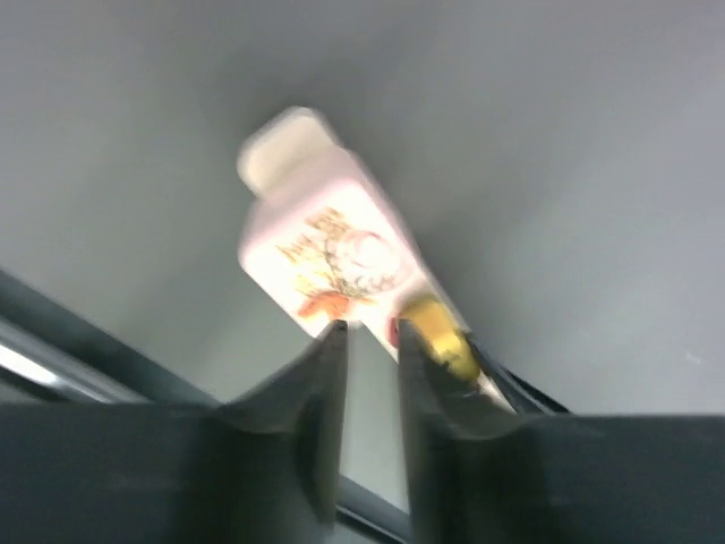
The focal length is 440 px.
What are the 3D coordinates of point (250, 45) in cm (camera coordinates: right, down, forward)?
(-5.9, -11.3, 21.9)

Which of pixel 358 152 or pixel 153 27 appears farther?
pixel 358 152

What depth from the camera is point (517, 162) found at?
11.39 inches

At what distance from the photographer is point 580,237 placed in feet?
1.088

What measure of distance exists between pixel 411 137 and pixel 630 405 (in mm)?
370

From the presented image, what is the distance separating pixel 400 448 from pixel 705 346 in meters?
0.326

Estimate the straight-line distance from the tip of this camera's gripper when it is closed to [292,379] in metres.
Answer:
0.059

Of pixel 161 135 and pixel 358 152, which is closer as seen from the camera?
pixel 161 135

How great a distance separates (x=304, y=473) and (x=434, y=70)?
24.1cm

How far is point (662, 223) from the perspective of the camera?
0.350 meters

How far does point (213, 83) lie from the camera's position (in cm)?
22.2

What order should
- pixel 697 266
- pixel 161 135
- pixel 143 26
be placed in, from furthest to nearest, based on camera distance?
pixel 697 266 > pixel 161 135 > pixel 143 26

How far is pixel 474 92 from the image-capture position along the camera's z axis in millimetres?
261

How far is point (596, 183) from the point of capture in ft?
1.033

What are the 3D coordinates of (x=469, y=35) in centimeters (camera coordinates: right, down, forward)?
(5.7, -13.3, 24.7)

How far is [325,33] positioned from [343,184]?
0.107m

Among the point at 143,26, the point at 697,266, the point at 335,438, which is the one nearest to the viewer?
the point at 335,438

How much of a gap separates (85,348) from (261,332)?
0.345ft

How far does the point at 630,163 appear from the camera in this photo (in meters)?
0.317

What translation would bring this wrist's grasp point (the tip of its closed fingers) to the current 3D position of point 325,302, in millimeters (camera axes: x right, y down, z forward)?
(-19, -7, 41)

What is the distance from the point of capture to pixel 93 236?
0.775 ft

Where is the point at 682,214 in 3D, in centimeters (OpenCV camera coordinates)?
(25.3, -4.7, 35.3)

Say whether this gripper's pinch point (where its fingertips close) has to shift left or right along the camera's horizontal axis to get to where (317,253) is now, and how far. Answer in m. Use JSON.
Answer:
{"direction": "left", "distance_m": 0.021}

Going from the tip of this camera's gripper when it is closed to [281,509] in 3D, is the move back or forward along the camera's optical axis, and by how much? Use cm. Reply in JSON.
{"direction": "back", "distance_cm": 9.0}

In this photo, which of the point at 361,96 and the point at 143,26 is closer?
the point at 143,26

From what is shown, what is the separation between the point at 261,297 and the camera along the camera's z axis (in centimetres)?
27.9

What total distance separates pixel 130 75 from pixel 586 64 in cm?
26.1
